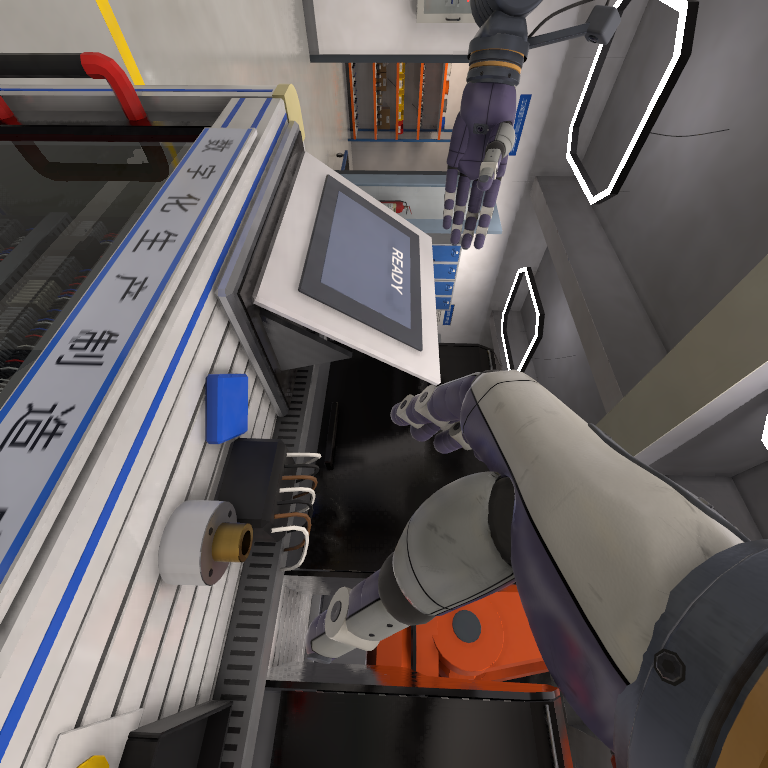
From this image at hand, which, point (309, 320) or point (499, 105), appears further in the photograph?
point (499, 105)

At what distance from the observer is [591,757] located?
2.981 meters

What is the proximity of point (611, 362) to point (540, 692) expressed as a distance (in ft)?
9.916

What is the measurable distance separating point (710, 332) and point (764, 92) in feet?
5.981

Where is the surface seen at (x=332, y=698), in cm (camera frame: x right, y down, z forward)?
(-5.4, 32.9, 38.1)

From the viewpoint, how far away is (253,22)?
226.0 cm

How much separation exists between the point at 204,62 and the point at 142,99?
67.40 inches

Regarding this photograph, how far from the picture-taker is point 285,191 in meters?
0.456

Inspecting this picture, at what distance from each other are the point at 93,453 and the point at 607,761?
4244mm

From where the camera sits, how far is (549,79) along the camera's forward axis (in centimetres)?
374.5

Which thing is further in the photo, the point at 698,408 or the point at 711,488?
the point at 711,488

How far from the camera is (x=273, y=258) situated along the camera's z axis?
1.284ft

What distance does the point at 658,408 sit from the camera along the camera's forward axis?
6.420ft

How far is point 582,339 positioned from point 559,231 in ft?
4.421

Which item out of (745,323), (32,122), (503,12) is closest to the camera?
(503,12)

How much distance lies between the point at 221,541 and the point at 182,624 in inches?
3.28

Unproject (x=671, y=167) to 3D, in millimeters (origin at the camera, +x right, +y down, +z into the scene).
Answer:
(2318, -1746, 2938)

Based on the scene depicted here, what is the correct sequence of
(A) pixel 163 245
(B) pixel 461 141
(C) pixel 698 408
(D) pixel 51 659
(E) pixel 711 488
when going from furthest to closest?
1. (E) pixel 711 488
2. (C) pixel 698 408
3. (B) pixel 461 141
4. (A) pixel 163 245
5. (D) pixel 51 659

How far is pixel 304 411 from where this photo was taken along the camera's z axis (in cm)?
50.8

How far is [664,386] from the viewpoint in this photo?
1918mm

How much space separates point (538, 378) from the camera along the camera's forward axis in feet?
18.146

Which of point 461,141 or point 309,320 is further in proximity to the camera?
point 461,141

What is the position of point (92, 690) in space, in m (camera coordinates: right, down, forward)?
(-0.161, 0.169, 0.201)
